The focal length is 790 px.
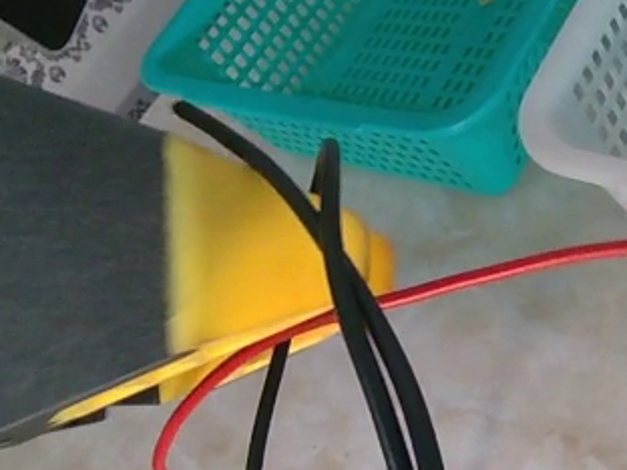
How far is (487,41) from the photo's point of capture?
0.54m

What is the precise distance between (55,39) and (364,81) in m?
0.40

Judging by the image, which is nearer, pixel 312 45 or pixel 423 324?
pixel 423 324

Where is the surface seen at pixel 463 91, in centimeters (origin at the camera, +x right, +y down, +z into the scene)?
(9.9, -9.4, 52.0)

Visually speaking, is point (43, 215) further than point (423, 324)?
No

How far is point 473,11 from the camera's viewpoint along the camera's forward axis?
562mm

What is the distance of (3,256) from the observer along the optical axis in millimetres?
132

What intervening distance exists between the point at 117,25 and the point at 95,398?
67.6 cm

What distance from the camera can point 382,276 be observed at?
164mm

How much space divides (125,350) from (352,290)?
0.04 m

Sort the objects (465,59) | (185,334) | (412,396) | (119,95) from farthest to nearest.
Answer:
(119,95)
(465,59)
(185,334)
(412,396)

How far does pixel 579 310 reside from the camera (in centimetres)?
39.2

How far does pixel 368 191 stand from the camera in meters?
0.52

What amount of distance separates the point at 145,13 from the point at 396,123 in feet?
1.52

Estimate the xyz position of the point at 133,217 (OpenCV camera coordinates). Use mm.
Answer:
(-28, -2, 131)

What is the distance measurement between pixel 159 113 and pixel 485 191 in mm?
338

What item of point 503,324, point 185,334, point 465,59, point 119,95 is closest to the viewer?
point 185,334

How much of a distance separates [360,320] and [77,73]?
0.68 meters

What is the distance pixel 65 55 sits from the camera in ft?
2.40

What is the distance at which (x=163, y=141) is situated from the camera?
132 mm

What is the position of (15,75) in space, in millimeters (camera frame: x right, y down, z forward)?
(-240, -128, 705)

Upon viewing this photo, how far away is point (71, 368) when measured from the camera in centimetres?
12.9
